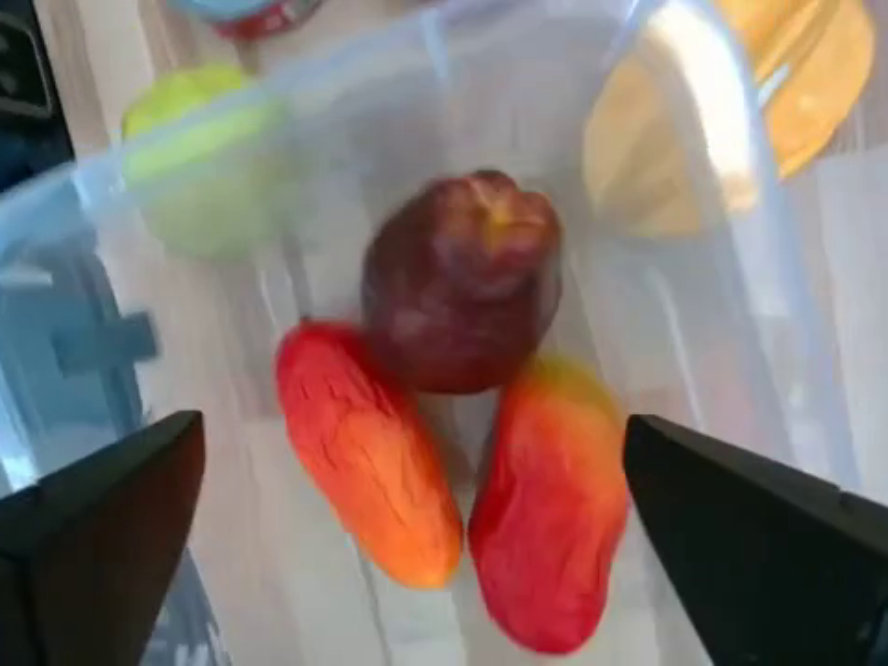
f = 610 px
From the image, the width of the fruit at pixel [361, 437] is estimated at 5.0cm.
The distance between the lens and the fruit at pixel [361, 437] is 24.0cm.
